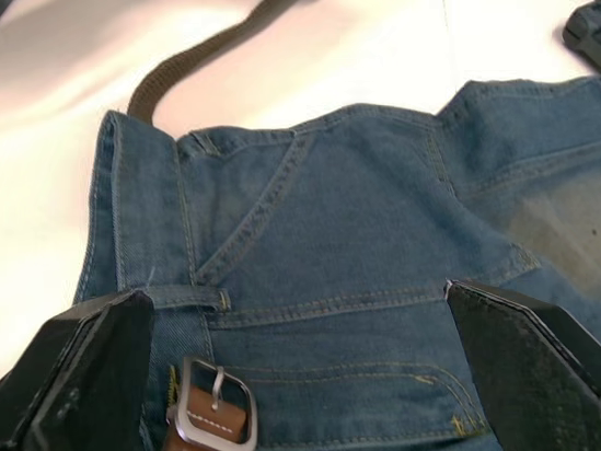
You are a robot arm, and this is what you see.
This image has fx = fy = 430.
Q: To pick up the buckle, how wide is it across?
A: Probably around 34 millimeters.
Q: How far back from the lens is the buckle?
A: Around 157 millimeters.
